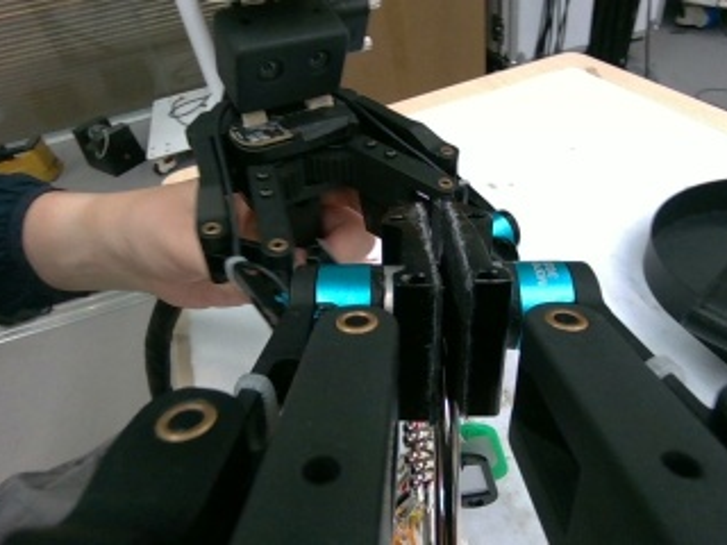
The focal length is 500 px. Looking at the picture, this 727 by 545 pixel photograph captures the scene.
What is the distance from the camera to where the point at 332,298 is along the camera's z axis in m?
0.093

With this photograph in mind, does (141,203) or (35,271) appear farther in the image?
(35,271)

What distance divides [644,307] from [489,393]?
0.899 ft

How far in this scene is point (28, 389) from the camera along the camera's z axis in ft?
4.448

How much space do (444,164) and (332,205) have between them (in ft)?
0.209

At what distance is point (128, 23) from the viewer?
7.172 ft

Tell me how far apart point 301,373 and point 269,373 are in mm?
14

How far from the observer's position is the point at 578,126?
0.500 m

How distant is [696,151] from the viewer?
431 millimetres

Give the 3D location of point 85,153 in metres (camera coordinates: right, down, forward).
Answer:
(-1.245, -0.536, 2.281)

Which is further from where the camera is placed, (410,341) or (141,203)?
(141,203)

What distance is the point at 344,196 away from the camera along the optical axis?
0.223m

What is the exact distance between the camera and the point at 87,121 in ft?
7.442

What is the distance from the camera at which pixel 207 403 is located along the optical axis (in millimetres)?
62

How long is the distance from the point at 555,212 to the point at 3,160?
8.020 ft

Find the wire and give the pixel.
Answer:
[450,471]

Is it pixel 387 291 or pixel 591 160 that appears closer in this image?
pixel 387 291

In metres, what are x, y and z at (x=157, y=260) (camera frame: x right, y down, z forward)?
(-0.096, -0.006, 0.237)
